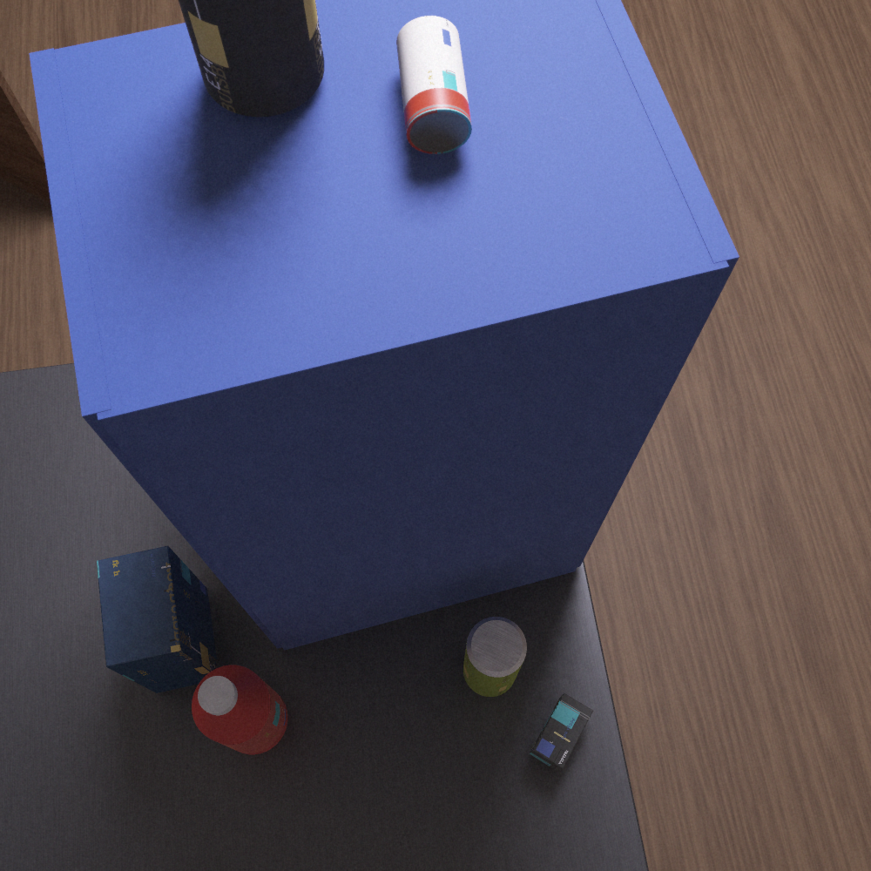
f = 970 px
[request] What is the depth value of the box at x=156, y=620, in inches? Round it.
[reply] That's 33 in.
[request] From the box at x=156, y=620, how far is the bottle at x=239, y=710, in inches? Round it.
[reply] Roughly 4 in.
[request] How far does the camera sit from the spot at pixel x=553, y=746, in inches? Round it.
[reply] I'd estimate 36 in.
[request] The battery at x=433, y=85 and the spot at pixel x=658, y=576: distance, in inches? Round it.
[reply] It's about 50 in.
